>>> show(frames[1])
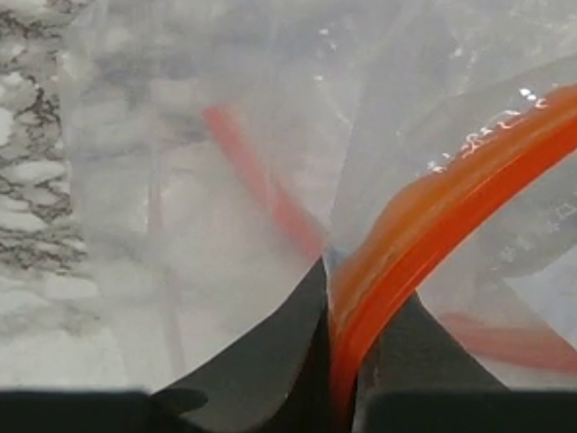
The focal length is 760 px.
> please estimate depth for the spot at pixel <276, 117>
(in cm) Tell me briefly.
34.1 cm or so.
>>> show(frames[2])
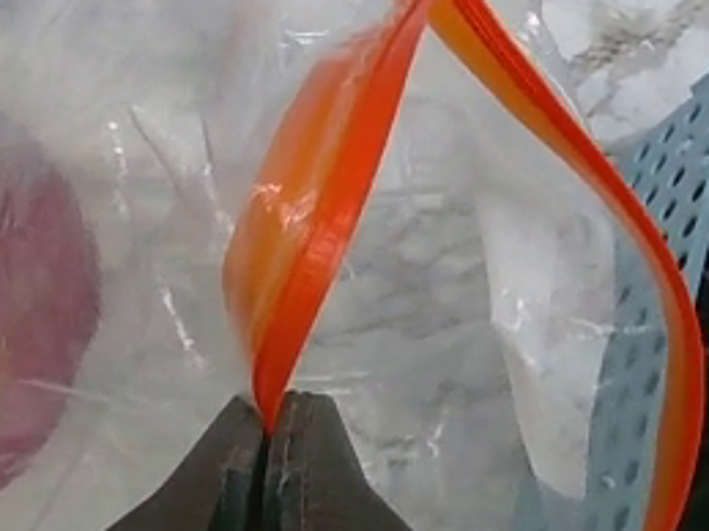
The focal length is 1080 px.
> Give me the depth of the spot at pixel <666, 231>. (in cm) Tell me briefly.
Approximately 36.6 cm.
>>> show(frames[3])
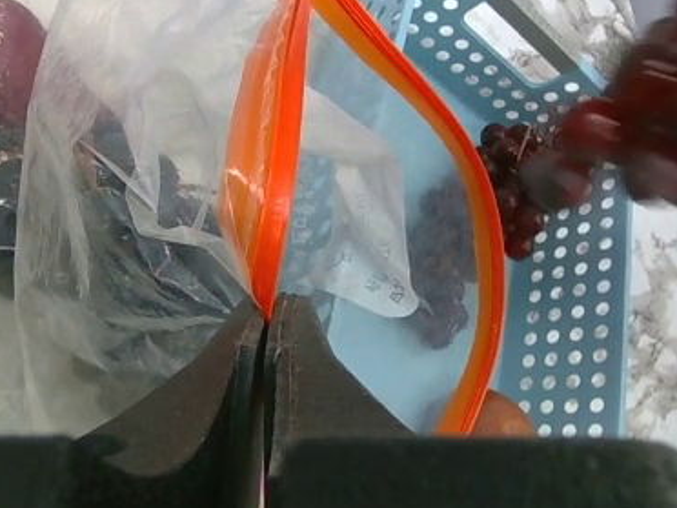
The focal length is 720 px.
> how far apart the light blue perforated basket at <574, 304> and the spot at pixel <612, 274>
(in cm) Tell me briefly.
About 3.1 cm, straight-line.
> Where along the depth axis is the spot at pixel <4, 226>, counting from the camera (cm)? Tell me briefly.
Somewhere near 24.9 cm.
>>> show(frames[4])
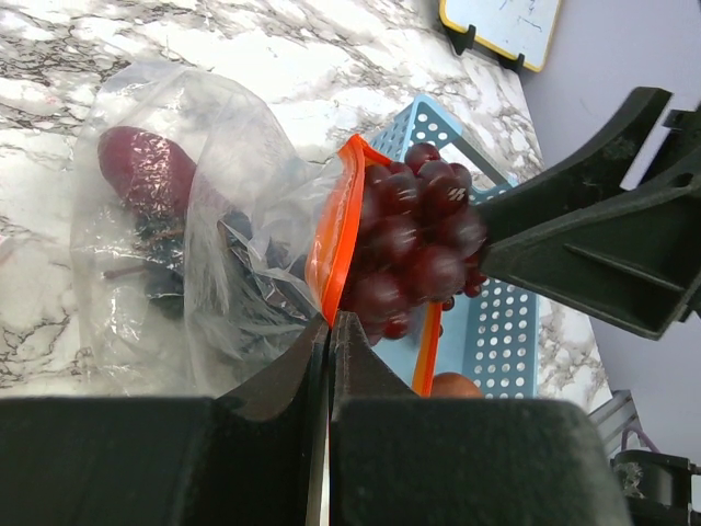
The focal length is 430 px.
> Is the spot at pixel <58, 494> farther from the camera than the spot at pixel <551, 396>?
No
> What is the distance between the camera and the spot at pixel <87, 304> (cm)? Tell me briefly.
Close to 25.4 cm.
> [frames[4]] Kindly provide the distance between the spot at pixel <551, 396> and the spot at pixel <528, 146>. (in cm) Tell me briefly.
I get 40.3 cm.
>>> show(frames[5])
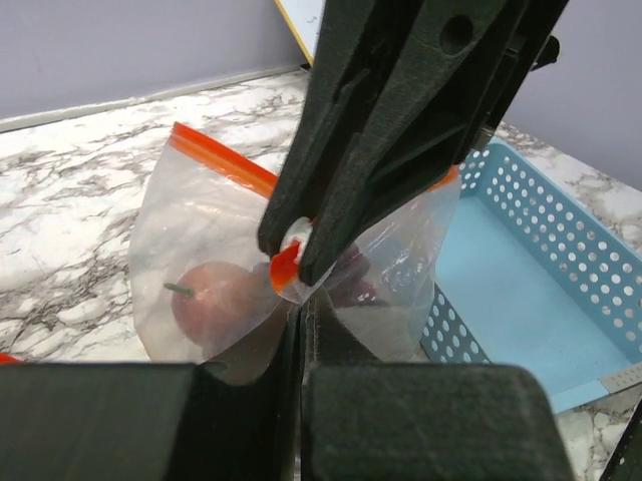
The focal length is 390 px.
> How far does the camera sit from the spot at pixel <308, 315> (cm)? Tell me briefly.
Roughly 11.0 cm.
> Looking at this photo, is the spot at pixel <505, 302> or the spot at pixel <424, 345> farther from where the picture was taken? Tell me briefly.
The more distant is the spot at pixel <505, 302>.
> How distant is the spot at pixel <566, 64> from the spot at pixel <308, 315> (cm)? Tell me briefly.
Close to 74.0 cm.
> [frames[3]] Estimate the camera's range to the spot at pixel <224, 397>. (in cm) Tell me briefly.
Estimated at 9.0 cm.
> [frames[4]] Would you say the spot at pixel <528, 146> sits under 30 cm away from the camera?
No
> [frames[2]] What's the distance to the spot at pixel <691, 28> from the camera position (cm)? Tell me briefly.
It's about 49.3 cm away.
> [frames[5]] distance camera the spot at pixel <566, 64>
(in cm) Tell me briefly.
Roughly 64.2 cm from the viewpoint.
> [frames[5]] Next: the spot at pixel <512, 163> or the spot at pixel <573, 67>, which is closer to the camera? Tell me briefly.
the spot at pixel <512, 163>
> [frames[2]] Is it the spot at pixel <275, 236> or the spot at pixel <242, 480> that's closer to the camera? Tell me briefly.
Should be the spot at pixel <242, 480>.
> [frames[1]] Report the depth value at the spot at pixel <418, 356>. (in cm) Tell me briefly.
Estimated at 8.8 cm.
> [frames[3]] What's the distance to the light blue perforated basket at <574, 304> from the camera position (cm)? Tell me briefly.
46.3 cm.
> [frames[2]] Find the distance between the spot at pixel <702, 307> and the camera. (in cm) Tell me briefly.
Looks like 37.9 cm.
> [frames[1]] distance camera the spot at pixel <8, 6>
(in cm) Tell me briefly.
Depth: 37.2 cm.
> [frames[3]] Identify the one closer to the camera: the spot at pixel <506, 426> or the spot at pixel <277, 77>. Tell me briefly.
Should be the spot at pixel <277, 77>.
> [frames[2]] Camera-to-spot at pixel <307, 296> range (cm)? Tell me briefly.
I'd say 13.0 cm.
